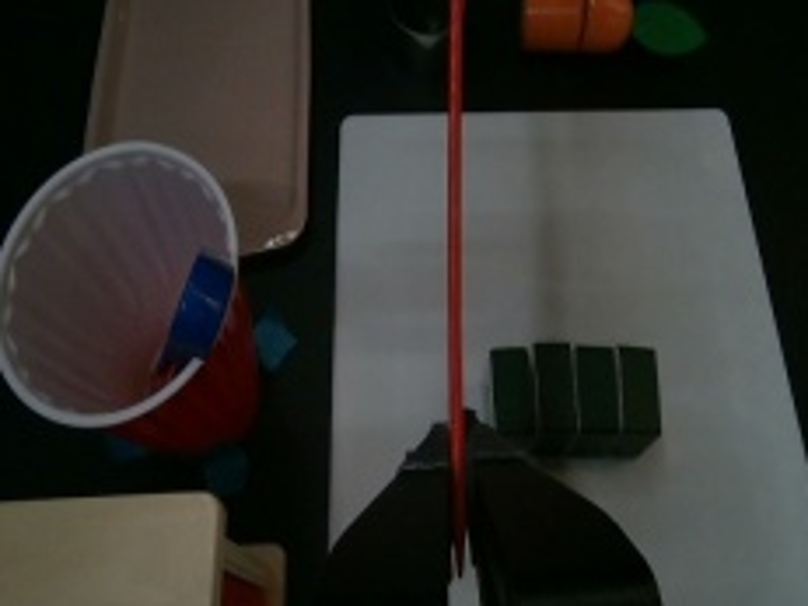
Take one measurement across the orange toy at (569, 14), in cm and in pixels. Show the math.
True span: about 7.6 cm
Edges: (522, 14), (634, 14)
Apparent span = 634 - 522 = 112 px
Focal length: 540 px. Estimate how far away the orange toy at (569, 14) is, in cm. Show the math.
Depth = focal length * true span / apparent span = 540 * 7.6 / 112 = 36.6 cm
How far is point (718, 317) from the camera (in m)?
0.32
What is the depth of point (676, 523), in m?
0.28
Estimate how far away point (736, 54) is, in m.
0.39
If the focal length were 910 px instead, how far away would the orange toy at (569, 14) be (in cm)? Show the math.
Depth = focal length * true span / apparent span = 910 * 7.6 / 112 = 61.8 cm
